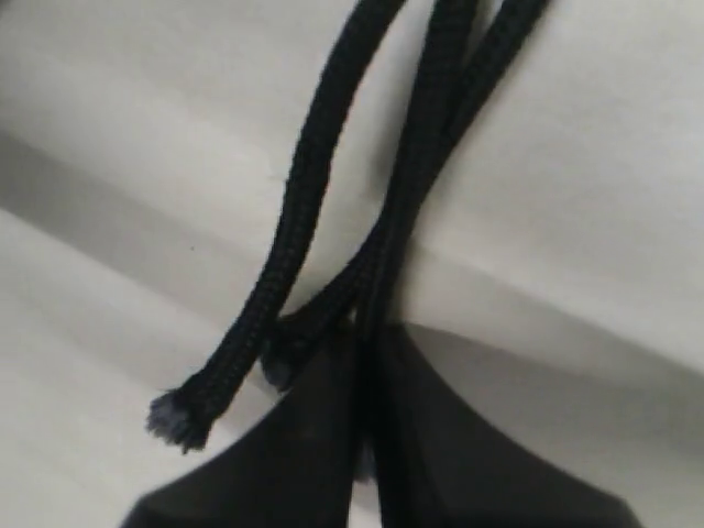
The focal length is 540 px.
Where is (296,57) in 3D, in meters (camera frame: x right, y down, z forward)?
(-0.010, -0.032, 0.096)

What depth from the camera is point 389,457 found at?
9.4 cm

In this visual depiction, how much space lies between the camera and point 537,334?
0.320 ft

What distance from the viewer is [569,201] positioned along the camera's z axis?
0.09 metres

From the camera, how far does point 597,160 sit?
3.36 inches

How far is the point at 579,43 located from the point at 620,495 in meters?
0.08

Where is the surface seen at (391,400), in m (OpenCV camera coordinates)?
(0.007, 0.026, 0.090)

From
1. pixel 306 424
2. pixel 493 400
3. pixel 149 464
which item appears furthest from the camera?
pixel 149 464

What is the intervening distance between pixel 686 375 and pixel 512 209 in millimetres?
40

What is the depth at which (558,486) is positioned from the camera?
5.9 cm

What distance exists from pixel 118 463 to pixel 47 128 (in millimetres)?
92

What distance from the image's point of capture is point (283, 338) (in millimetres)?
109

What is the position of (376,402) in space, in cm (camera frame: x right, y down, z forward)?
(0.5, 3.1, 10.5)

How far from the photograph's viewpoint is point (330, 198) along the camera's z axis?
0.336 ft

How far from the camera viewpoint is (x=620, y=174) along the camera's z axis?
0.279 feet

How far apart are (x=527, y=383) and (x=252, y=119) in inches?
2.80

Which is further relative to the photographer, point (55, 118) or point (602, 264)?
point (55, 118)

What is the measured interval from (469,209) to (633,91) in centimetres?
3.0

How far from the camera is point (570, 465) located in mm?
104

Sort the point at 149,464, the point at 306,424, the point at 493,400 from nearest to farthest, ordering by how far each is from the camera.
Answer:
the point at 306,424, the point at 493,400, the point at 149,464

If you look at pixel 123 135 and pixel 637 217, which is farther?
pixel 123 135

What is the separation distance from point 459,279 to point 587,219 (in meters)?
0.02
